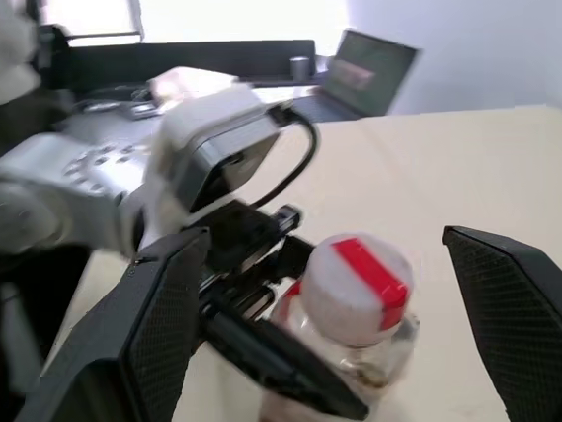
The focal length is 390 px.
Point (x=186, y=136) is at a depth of 13.5 centimeters.
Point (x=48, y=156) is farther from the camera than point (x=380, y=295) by 11.5 centimeters.
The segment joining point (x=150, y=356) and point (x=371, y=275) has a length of 8.3 centimeters.
